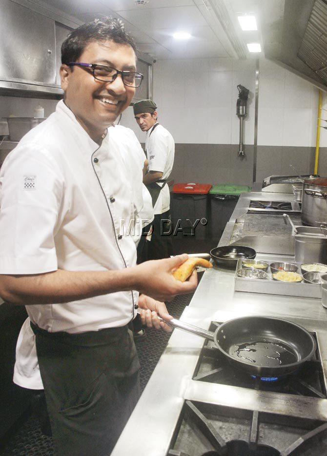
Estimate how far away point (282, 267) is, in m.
2.008
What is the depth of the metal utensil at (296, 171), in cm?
588.3
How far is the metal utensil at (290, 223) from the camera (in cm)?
250.3
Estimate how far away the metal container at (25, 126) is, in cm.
329.3
